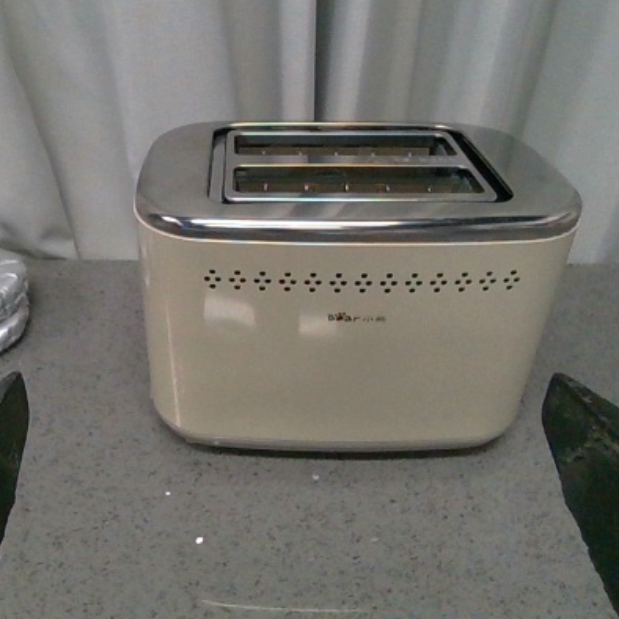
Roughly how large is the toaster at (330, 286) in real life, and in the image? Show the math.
Real size ~ 23.1 cm
Edges: (143, 286), (558, 286)
Size in pixels = 558 - 143 = 415 px
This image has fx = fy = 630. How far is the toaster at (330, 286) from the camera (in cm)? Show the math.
Distance from the camera = focal length * real size / size in pixels = 630 * 23.1 / 415 = 35.1 cm
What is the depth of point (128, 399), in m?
0.46
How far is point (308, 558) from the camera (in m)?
0.35
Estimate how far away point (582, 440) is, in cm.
9.0
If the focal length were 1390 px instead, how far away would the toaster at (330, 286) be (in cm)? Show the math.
Distance from the camera = focal length * real size / size in pixels = 1390 * 23.1 / 415 = 77.4 cm
